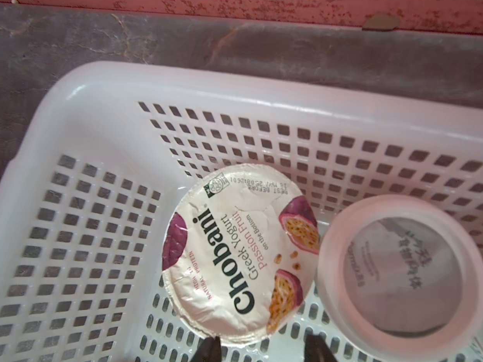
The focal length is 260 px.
Q: Which way sideways should the white-lidded cup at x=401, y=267 move so that it sits halfway across the photo horizontally? Answer in JSON.
A: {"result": "left"}
Q: where is the white-lidded cup at x=401, y=267 relative to the basket at x=63, y=333 in camera left/right, up/down, forward/back terms? Use centimeters. Round it. Use signs: + is right and up and forward. Answer in JSON.
A: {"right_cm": 20, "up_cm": 5, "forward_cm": -5}
Q: which way do i move the gripper sideways to get away from the Chobani yogurt? Answer in JSON.
A: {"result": "right"}
